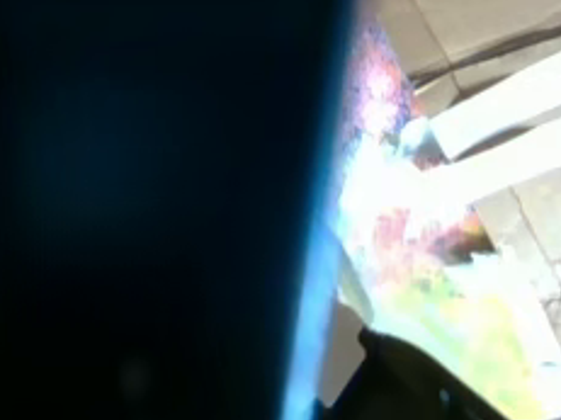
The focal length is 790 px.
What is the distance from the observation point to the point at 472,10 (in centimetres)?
84.5

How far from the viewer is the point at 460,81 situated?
0.897 meters

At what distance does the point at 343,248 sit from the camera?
3.593ft

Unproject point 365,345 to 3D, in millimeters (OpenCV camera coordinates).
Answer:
(35, 59, 372)

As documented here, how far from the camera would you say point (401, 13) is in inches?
34.36

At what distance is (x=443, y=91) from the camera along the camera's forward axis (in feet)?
2.983

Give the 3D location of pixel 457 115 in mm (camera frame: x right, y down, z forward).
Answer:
(189, -106, 921)

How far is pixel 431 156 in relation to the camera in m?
0.964

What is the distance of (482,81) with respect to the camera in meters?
0.886

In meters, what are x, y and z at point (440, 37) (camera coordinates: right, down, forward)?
(0.164, -0.184, 0.874)

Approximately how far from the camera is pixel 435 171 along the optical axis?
97.2 cm

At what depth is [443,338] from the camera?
1120mm
